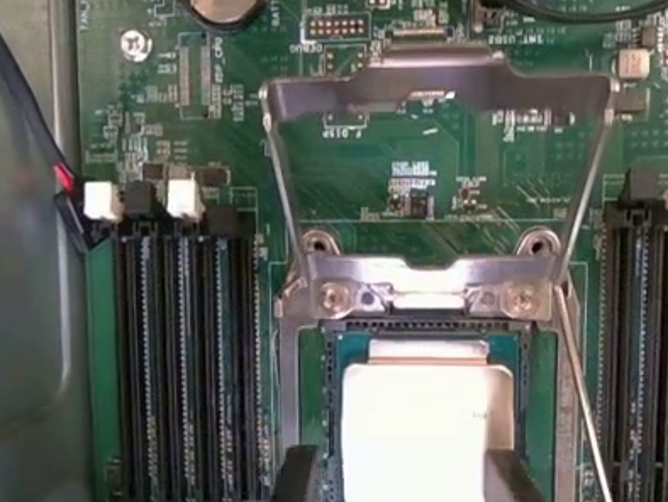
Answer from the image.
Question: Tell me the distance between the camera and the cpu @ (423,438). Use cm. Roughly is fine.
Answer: Approximately 16 centimetres

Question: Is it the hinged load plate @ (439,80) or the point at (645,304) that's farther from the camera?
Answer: The point at (645,304)

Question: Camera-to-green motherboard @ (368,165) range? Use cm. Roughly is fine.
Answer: Approximately 17 centimetres

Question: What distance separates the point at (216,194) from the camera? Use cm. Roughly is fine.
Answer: Approximately 18 centimetres

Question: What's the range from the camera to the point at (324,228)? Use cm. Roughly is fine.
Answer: Approximately 17 centimetres

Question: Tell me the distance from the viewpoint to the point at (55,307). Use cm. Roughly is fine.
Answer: Approximately 17 centimetres

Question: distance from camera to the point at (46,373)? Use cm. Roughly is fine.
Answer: Approximately 17 centimetres

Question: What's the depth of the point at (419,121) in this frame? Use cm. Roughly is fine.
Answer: Approximately 17 centimetres

